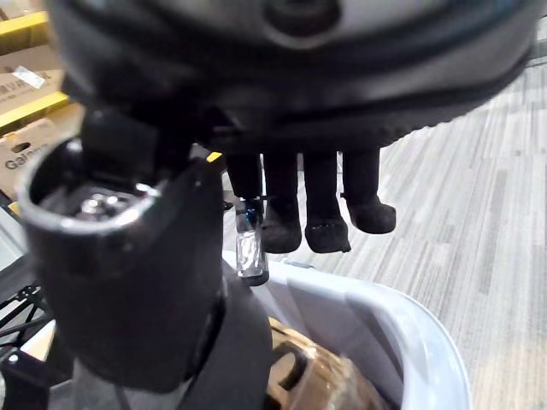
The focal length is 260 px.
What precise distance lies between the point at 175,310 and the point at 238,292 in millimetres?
38

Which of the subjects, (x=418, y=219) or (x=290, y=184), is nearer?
(x=290, y=184)

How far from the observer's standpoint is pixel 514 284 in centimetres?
64.0

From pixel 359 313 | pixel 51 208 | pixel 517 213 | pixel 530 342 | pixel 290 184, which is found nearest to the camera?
pixel 51 208

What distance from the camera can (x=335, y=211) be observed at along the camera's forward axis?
12.4 centimetres

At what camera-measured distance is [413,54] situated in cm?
4.6

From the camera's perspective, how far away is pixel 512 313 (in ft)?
1.964

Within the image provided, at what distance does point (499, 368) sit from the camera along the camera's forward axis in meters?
0.538

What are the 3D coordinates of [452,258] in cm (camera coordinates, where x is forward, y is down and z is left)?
(76.8, 14.2, -51.0)

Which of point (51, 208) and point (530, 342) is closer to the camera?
point (51, 208)

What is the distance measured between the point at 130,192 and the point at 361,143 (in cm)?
5.9

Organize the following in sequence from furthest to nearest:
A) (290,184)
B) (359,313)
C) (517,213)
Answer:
(517,213)
(359,313)
(290,184)

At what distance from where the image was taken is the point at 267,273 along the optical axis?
0.109 meters

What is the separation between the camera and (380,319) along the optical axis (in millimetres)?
169

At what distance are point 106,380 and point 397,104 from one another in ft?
0.308

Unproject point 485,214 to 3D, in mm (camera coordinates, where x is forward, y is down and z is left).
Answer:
(822, 14, -653)

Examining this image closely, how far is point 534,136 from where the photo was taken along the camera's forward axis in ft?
3.186

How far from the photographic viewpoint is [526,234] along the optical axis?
0.717 metres

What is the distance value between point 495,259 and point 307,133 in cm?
88.1

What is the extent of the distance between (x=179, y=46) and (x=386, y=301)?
0.586 ft

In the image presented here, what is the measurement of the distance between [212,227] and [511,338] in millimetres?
776

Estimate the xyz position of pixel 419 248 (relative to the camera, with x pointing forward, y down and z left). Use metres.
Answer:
(0.844, 0.123, -0.453)

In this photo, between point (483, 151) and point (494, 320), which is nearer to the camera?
point (494, 320)
